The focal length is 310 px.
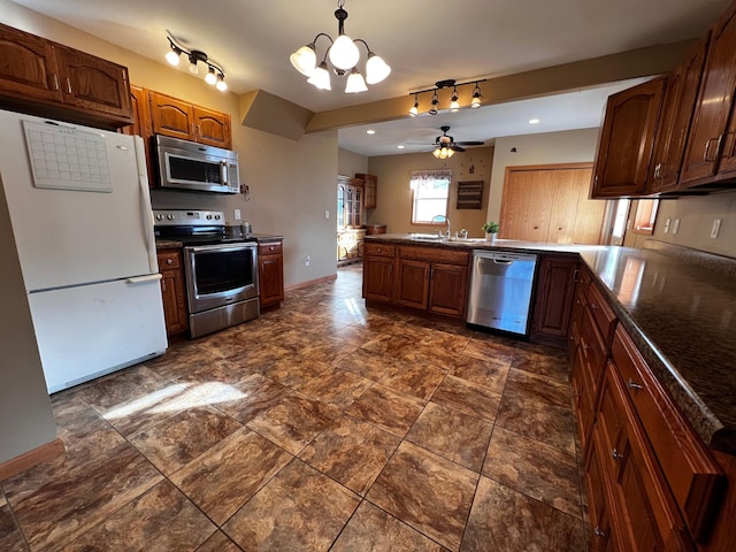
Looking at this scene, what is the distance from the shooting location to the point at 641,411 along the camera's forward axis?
2.49 ft

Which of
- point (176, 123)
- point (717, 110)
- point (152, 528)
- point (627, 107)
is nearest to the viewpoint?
point (152, 528)

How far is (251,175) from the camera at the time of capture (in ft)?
12.5

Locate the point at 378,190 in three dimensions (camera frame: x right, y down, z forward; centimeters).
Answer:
(28, -217, 773)

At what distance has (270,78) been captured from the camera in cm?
316

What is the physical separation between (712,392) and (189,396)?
235cm

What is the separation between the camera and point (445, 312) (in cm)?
329

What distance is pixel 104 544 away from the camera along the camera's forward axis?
1.10 metres

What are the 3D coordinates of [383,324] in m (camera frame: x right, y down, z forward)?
(0.17, 0.53, 3.30)

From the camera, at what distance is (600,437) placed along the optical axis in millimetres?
1113

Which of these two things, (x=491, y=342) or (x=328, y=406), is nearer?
(x=328, y=406)

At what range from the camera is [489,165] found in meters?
6.32

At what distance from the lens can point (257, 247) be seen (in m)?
3.26

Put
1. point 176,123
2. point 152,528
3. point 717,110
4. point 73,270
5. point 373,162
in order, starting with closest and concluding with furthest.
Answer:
point 152,528
point 717,110
point 73,270
point 176,123
point 373,162

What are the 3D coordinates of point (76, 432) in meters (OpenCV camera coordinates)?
(-1.57, 0.85, 1.65)

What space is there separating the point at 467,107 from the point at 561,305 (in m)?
2.17

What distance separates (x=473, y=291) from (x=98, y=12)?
3698mm

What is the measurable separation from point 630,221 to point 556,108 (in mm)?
1703

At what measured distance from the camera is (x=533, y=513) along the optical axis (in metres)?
1.24

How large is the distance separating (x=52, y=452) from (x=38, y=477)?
0.13m

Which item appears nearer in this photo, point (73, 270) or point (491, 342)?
point (73, 270)

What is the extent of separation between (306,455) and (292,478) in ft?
0.46

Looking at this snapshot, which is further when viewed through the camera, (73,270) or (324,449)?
(73,270)
